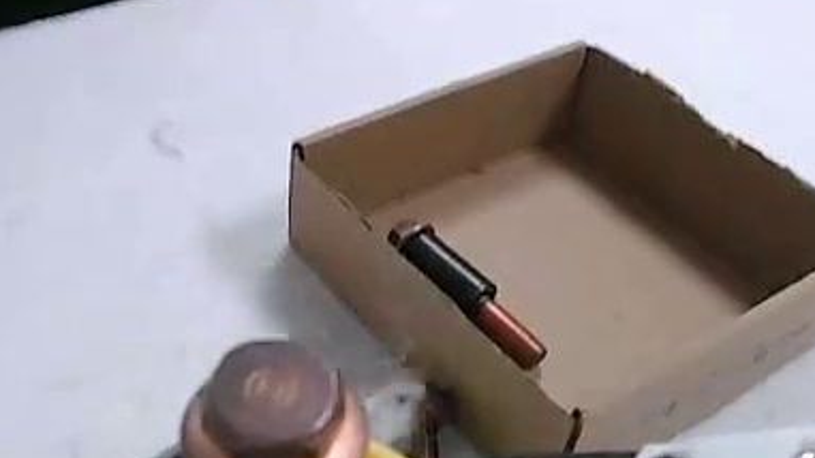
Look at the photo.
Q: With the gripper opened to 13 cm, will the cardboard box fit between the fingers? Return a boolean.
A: False
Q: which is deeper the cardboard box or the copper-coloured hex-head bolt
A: The cardboard box
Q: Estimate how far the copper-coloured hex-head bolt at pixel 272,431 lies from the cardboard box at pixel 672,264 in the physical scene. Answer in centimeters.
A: 40.0 cm
